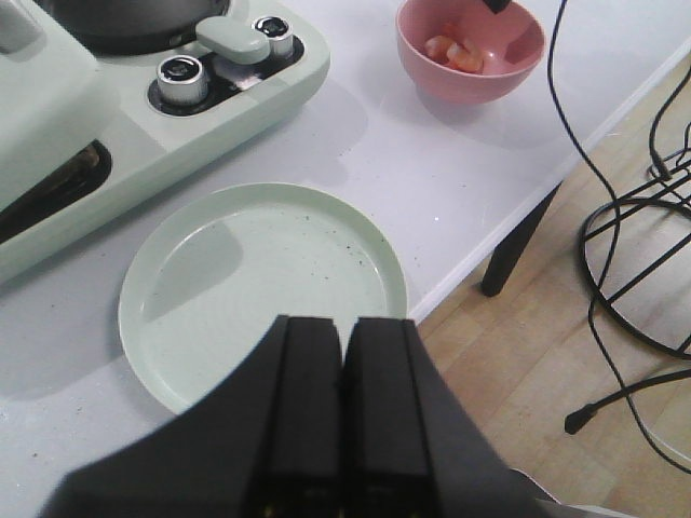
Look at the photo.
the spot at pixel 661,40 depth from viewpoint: 59.0 centimeters
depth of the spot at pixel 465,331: 121.0 centimeters
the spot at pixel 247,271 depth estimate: 37.0 centimeters
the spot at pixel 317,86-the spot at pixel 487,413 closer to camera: The spot at pixel 317,86
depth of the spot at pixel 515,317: 124.2 centimeters
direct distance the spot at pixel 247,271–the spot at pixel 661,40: 52.9 centimeters
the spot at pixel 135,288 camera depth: 34.4 centimeters
